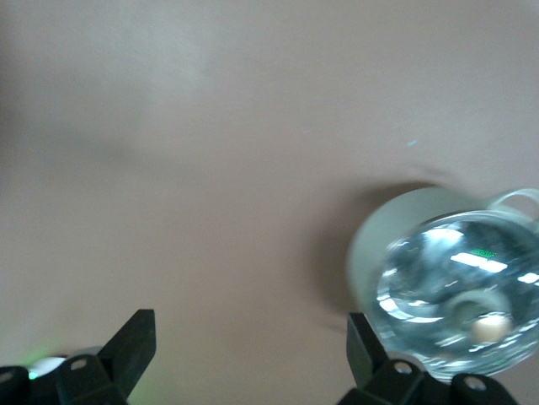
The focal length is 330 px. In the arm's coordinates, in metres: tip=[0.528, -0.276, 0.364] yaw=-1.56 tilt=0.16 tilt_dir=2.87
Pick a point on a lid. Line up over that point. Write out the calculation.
Lid: at (457, 305)
Spot straight below the gripper: (276, 189)
Error right in the picture ≈ 0.219 m
Error up in the picture ≈ -0.110 m
Picture right, in the arm's axes = (cos(yaw), sin(yaw)) = (cos(-1.56), sin(-1.56)) = (0.011, -1.000)
Picture up, in the arm's axes = (-sin(yaw), cos(yaw)) = (1.000, 0.011)
Move = error right × picture right + error up × picture up = 0.219 × (0.011, -1.000) + (-0.110) × (1.000, 0.011) = (-0.108, -0.220) m
New position = tip + move = (0.528, -0.276) + (-0.108, -0.220) = (0.420, -0.496) m
Distance to move = √((-0.108)² + (-0.220)²) = 0.245 m
Lined up before the move (within 0.02 m)? 0.245 ≥ 0.02, so no
